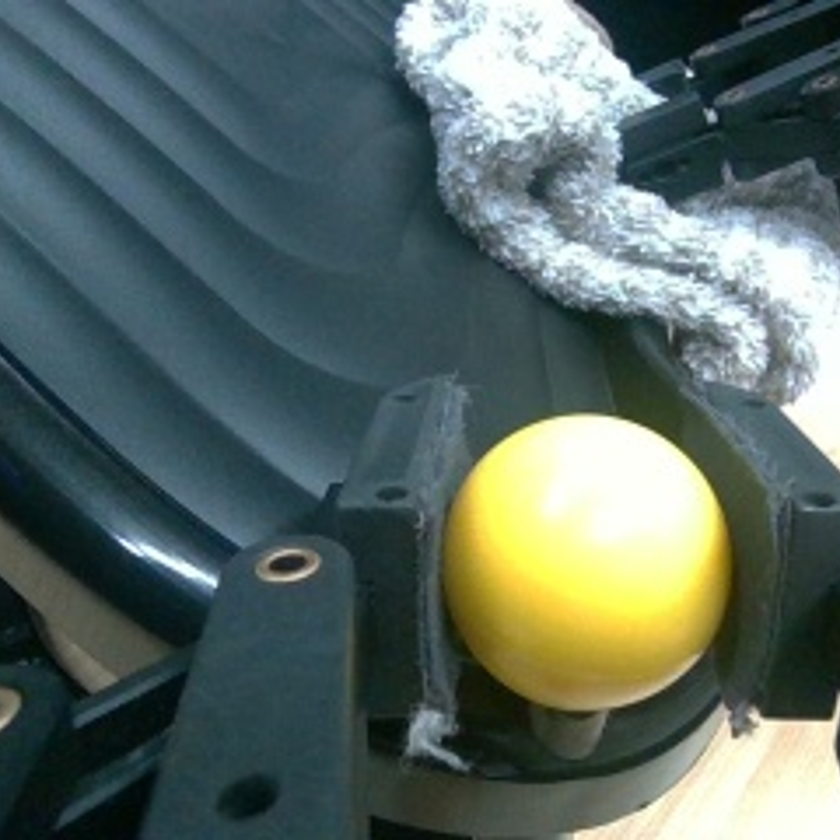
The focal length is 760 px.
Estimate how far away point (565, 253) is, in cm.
18.3
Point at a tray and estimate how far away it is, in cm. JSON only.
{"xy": [162, 225], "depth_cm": 14.9}
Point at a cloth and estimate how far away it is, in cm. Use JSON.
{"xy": [635, 211], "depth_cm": 18.1}
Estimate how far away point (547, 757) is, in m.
0.094
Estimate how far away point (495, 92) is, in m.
0.179
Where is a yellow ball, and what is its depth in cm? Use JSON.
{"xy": [586, 561], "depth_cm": 7.9}
